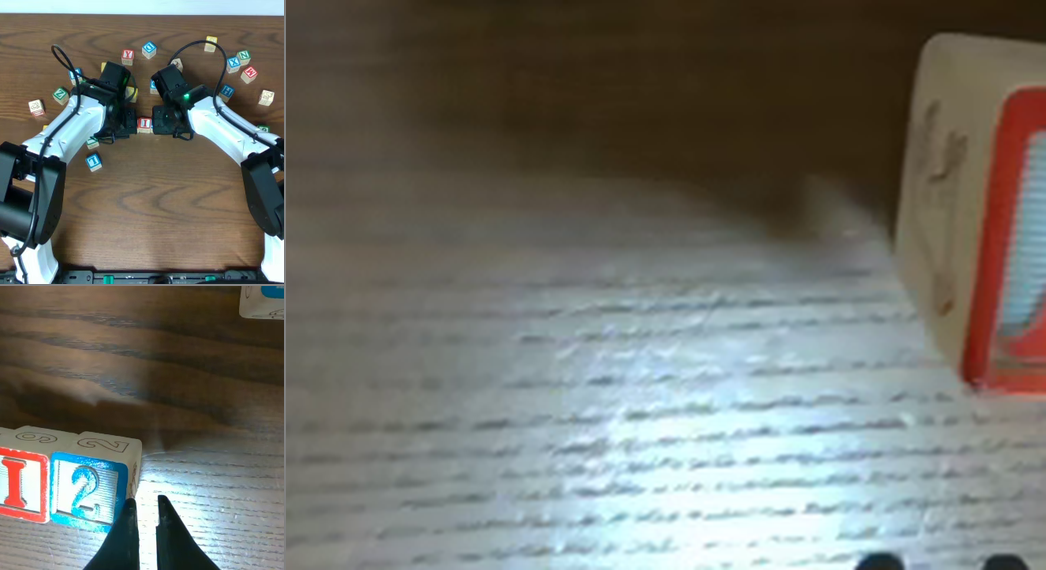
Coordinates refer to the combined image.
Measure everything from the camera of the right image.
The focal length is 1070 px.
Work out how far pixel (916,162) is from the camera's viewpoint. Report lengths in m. 0.111
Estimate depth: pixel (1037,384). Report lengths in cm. 9.3
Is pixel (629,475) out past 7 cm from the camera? Yes
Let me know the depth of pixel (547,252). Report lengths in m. 0.121
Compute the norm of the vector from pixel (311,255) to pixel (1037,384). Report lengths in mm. 75
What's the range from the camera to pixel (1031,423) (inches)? 5.1
